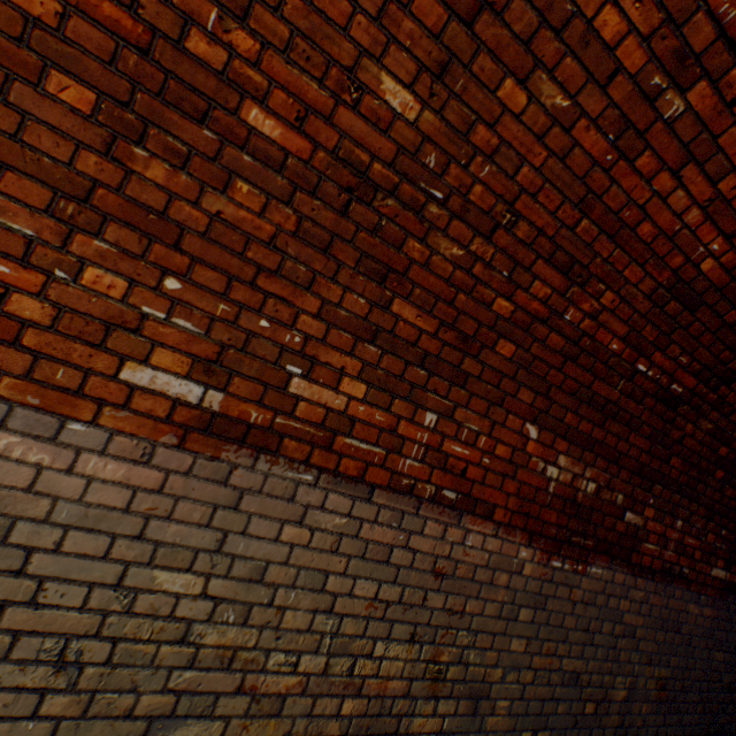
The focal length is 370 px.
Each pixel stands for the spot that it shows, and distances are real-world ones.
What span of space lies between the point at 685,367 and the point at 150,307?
3.38 meters

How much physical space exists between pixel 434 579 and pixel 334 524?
0.73m

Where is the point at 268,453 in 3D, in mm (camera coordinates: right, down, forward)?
(-450, 388, 1665)

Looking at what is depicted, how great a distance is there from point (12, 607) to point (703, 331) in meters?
3.88

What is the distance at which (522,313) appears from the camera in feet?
6.95

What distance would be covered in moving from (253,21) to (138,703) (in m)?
2.61

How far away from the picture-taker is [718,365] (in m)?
2.71

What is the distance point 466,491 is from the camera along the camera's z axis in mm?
2162

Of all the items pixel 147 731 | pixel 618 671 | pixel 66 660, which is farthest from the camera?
pixel 618 671

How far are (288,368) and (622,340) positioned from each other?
2.16 metres

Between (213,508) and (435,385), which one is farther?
(435,385)

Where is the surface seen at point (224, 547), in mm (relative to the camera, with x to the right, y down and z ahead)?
(-618, 777, 1589)

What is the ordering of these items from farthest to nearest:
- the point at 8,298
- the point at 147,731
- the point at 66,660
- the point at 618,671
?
the point at 618,671 → the point at 147,731 → the point at 66,660 → the point at 8,298

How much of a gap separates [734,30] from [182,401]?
266 centimetres

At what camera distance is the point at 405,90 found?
1511mm

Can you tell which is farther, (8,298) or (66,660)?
(66,660)

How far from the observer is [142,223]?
141 cm

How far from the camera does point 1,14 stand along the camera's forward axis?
116 centimetres

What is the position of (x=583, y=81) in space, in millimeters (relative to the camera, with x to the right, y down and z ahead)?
(918, -1221, 1566)

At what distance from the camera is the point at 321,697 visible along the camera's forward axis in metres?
1.78

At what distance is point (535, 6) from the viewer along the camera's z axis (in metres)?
1.40

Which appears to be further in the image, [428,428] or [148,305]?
[428,428]

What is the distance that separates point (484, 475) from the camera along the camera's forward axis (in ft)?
7.28
